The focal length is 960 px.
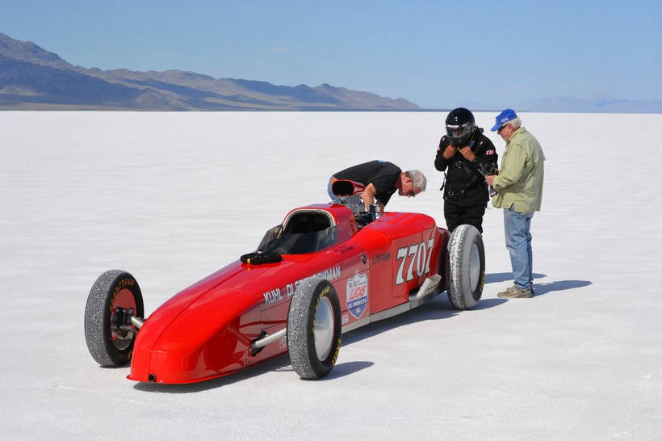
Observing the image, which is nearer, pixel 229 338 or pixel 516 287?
pixel 229 338

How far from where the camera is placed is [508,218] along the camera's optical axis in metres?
11.1

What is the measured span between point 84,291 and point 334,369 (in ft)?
15.9

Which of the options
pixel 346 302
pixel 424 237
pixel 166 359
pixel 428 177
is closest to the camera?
pixel 166 359

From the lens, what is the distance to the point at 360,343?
899 centimetres

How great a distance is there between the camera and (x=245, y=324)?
24.9ft

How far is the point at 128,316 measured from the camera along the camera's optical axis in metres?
8.22

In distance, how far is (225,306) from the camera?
300 inches

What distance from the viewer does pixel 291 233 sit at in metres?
9.09

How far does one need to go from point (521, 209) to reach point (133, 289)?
474cm

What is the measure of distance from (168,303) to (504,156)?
188 inches

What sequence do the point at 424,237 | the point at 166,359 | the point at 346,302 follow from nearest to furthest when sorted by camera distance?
the point at 166,359 → the point at 346,302 → the point at 424,237

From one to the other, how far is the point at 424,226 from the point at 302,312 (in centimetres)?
346

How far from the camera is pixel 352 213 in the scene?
31.2 ft

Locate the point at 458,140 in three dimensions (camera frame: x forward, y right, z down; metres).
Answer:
(11.34, 1.51, -0.95)

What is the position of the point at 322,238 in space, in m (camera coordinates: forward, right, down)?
(8.92, -0.08, 0.17)

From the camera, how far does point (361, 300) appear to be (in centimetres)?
905

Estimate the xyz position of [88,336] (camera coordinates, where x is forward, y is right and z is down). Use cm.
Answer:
(795, -201, 96)

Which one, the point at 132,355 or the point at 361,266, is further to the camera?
the point at 361,266

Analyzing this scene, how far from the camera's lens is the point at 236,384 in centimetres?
755

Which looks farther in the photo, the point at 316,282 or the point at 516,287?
the point at 516,287

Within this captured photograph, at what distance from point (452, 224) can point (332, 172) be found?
19721 mm

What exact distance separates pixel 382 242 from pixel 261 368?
2.10 meters
